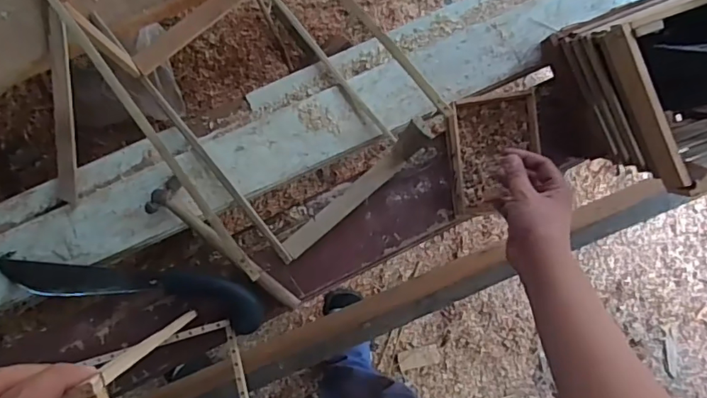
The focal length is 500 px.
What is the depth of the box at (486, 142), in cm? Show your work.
Edge pixels: (490, 95), (490, 213)
Actual span ≈ 16.1 cm
Apparent span = 213 − 95 = 118 px
Distance = focal length × actual span / apparent span = 500 × 16.1 / 118 = 68.2 cm
